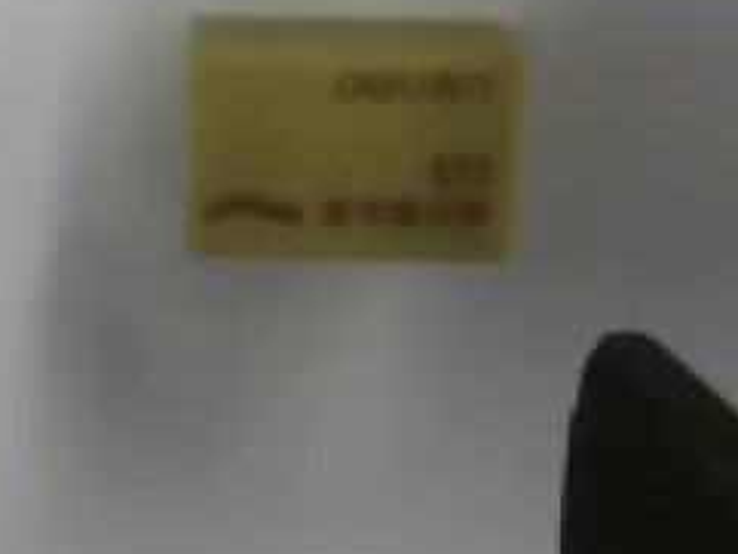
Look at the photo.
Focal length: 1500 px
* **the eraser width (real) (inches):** 1.2
